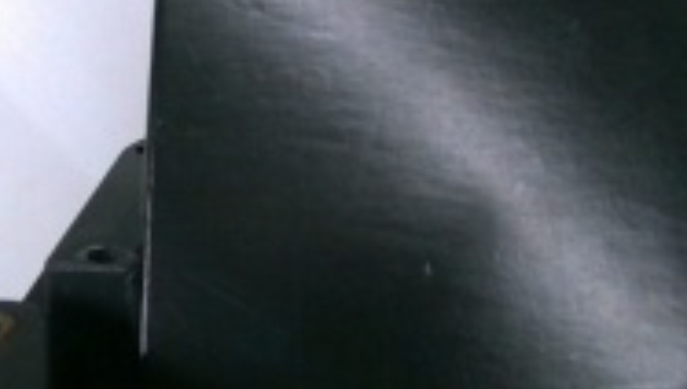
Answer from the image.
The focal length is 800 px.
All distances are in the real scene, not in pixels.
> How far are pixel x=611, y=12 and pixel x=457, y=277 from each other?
approximately 1.1 in
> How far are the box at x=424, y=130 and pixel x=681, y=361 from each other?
approximately 1.1 in
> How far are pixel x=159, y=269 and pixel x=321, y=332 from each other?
approximately 0.6 in
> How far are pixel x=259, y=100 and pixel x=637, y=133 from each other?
approximately 1.3 in
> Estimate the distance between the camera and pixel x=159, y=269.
approximately 2.7 in
